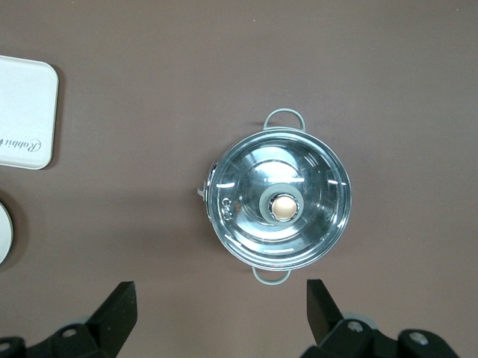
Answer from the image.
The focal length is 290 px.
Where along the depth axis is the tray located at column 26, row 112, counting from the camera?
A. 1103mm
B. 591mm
B.
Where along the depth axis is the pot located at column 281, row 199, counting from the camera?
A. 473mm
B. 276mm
A.
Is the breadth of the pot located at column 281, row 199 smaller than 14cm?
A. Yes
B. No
B.
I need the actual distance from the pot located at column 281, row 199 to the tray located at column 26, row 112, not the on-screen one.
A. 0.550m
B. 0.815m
A.
